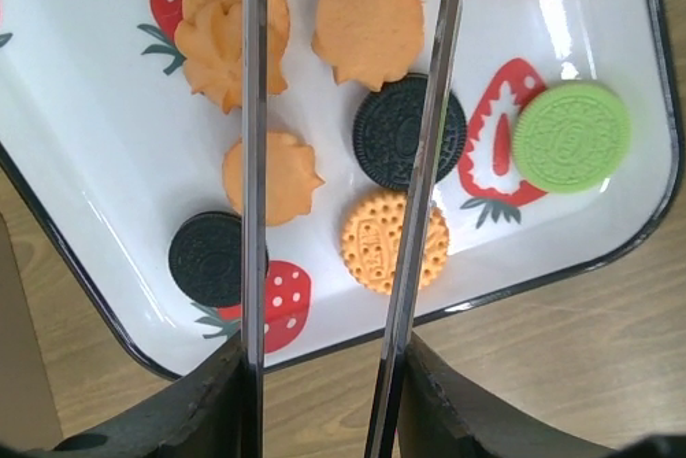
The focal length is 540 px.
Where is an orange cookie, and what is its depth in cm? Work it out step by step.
Pixel: (370, 11)
Edge pixels: (317, 21), (424, 34)
Size in the image = √((424 - 317)² + (34 - 21)²) = 108 px
True size ≈ 4.0 cm
Distance from the camera = focal length × true size / size in the image = 540 × 4.0 / 108 = 20.0 cm
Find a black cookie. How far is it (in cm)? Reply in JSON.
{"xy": [206, 265], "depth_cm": 24.7}
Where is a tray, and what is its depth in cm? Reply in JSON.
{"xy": [96, 128], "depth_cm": 23.6}
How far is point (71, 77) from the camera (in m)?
0.227
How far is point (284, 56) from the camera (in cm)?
21.6
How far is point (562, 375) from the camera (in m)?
0.277
